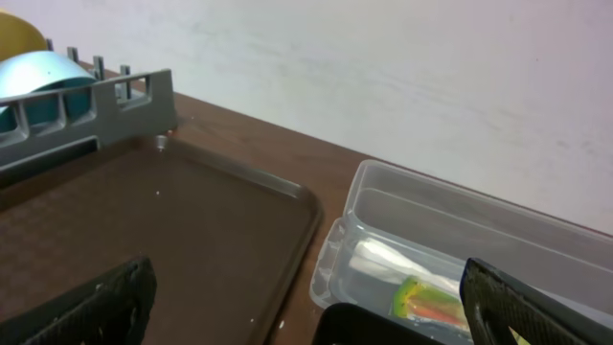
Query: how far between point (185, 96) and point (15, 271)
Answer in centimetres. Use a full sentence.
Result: The estimated distance from point (15, 271) to point (185, 96) is 49.0 cm.
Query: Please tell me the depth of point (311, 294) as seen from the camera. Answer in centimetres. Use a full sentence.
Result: From the viewpoint of this photo, point (311, 294) is 29.3 cm away.
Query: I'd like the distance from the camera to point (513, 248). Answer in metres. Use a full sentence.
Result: Looking through the camera, point (513, 248) is about 0.342 m away.
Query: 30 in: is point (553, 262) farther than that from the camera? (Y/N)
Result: N
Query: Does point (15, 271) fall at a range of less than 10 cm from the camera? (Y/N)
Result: N
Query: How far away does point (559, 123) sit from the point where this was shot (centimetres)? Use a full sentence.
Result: Along the camera's viewing axis, point (559, 123) is 50.4 cm out.
